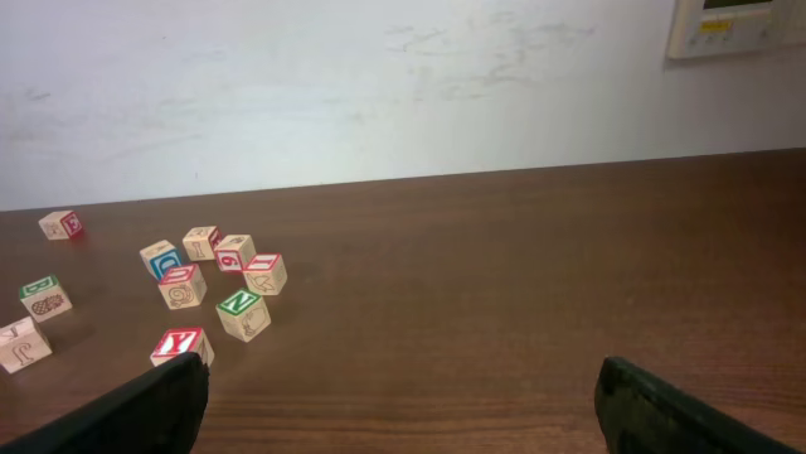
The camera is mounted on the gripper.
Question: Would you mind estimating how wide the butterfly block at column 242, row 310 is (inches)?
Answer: I'd estimate 1.7 inches.

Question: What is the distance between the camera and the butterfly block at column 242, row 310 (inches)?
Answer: Depth: 13.5 inches.

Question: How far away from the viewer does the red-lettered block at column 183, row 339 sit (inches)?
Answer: Roughly 12.5 inches.

